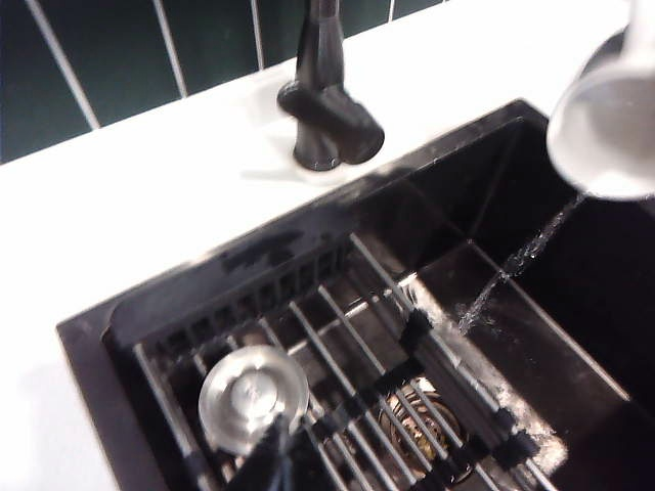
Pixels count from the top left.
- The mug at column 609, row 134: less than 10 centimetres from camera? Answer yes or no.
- No.
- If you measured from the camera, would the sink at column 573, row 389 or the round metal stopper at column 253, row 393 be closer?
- The round metal stopper.
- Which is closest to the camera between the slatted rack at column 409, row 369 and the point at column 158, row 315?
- The point at column 158, row 315.
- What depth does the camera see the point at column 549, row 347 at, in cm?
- 56.3 centimetres.
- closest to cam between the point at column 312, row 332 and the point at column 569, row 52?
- The point at column 312, row 332.
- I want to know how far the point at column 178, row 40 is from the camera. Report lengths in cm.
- 36.8 centimetres.
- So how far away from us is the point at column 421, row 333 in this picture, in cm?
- 36.9 centimetres.
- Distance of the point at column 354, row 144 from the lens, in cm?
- 35.2 centimetres.
